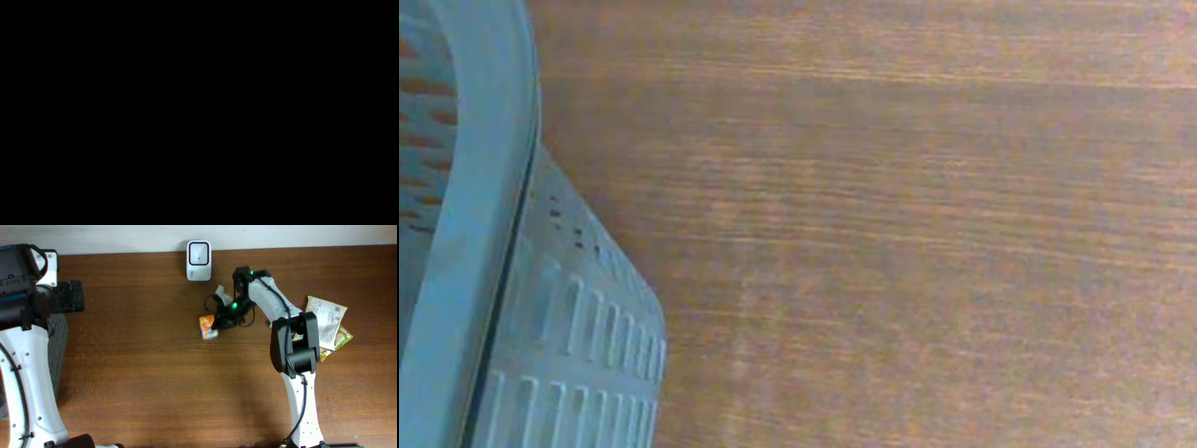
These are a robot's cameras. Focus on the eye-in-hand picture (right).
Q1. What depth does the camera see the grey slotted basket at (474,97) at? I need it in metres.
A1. Approx. 0.156 metres

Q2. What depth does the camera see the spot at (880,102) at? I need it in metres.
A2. Approx. 0.453 metres

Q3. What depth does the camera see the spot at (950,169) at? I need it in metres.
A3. Approx. 0.434 metres

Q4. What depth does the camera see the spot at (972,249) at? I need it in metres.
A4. Approx. 0.418 metres

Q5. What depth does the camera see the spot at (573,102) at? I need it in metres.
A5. Approx. 0.482 metres

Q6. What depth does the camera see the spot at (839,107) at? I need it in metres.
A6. Approx. 0.455 metres

